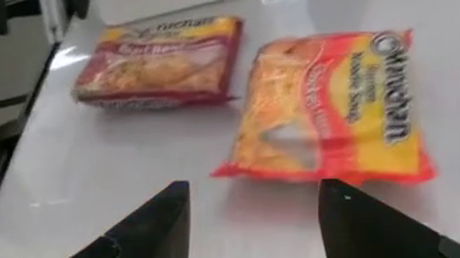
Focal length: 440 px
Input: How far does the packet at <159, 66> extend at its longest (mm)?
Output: Somewhere around 128 millimetres.
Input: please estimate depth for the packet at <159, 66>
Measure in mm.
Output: The camera is 347 millimetres from the packet at <159, 66>.
